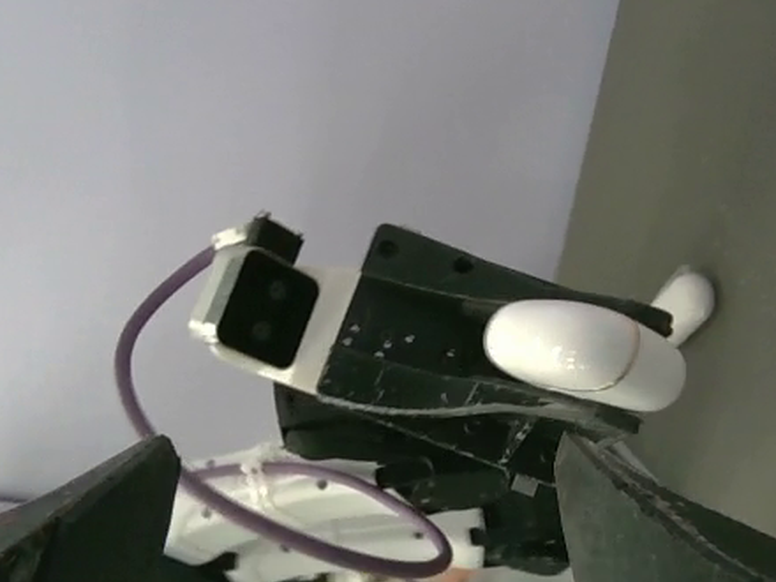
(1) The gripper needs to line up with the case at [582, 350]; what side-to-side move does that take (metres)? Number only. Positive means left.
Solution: -0.054
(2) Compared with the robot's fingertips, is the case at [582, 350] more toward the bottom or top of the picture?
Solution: top
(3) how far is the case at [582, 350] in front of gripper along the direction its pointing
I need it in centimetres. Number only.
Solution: 3.2
